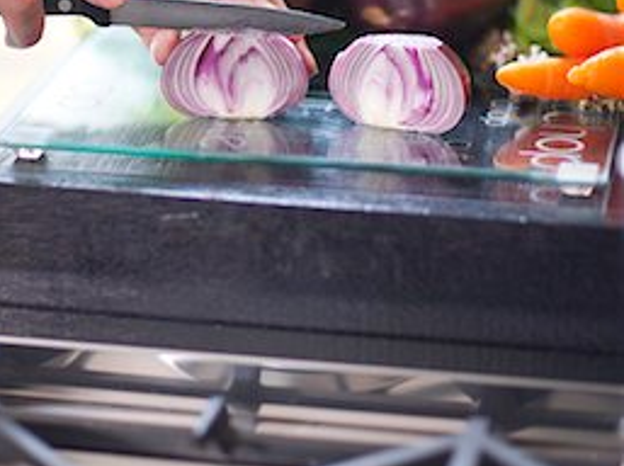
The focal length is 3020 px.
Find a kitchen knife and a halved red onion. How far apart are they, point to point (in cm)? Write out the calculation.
Kitchen knife: at (185, 13), depth ≈ 162.6 cm
Halved red onion: at (234, 76), depth ≈ 164.2 cm
Offset across the image ≈ 4.3 cm
Depth offset = 164.2 - 162.6 = 1.6 cm
Total distance = √(offset across the image² + depth offset²) = √(4.3² + 1.6²) = 4.6 cm
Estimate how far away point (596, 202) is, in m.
1.538
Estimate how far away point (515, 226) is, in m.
1.512
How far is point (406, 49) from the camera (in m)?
1.628
